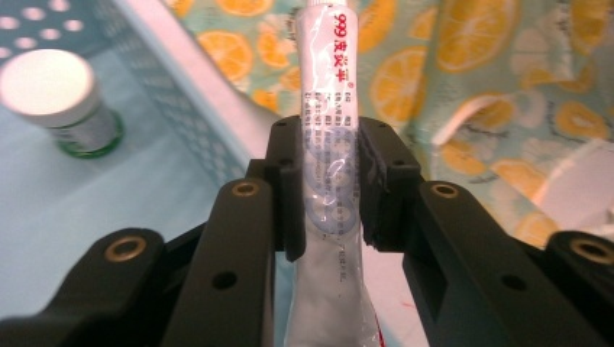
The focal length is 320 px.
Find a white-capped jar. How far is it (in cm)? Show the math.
Pixel: (49, 93)
Opposite edges: (44, 126), (89, 66)
Span in pixels = √((89 - 44)² + (126 - 66)²) = 75 px
Actual span ≈ 3.8 cm
Distance from the camera = focal length · actual span / span in pixels = 320 · 3.8 / 75 = 16.2 cm
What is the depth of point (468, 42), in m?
0.177
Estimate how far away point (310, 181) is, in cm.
8.8
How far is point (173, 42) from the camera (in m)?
0.242
